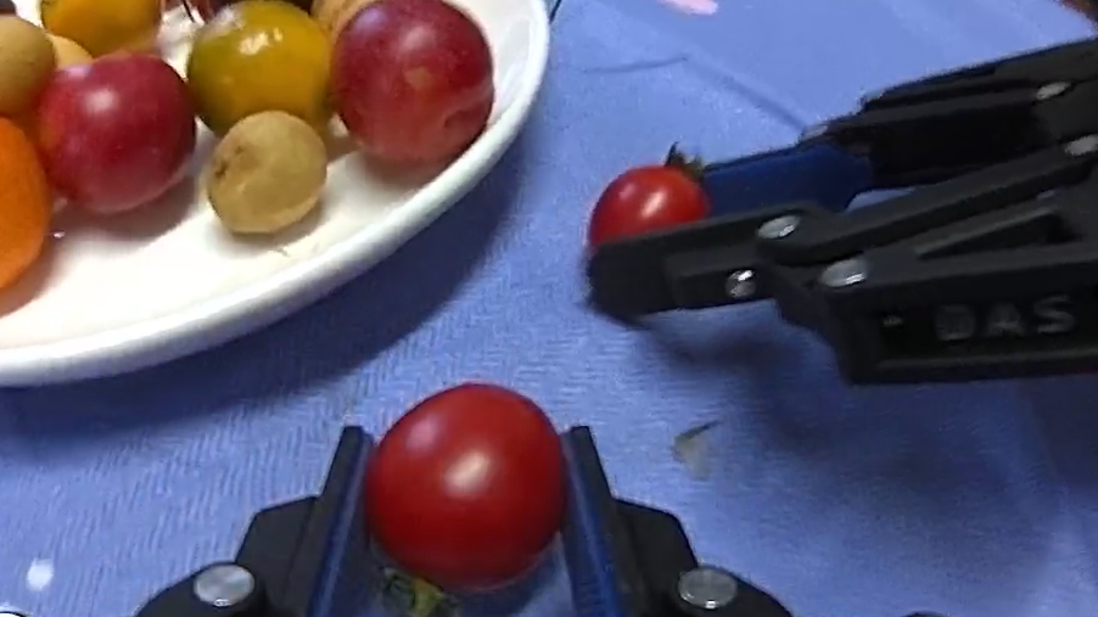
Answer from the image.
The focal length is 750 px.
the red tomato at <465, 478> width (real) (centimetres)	2.8
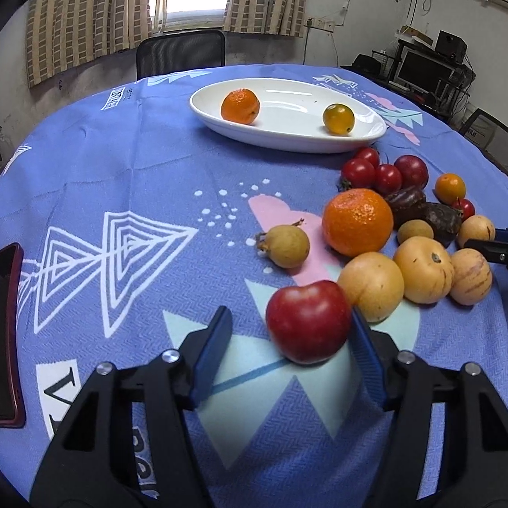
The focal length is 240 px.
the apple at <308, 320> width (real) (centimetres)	3.7
